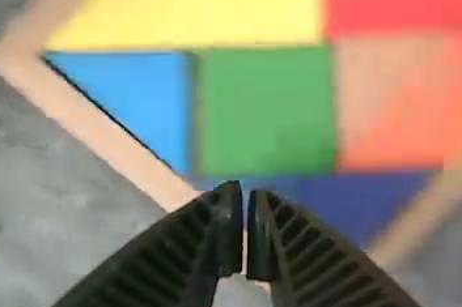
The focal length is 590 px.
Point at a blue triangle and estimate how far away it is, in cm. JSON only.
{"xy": [140, 88], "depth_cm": 15.4}
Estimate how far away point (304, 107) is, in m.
0.160
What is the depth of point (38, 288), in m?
0.162
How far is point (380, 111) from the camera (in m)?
0.163
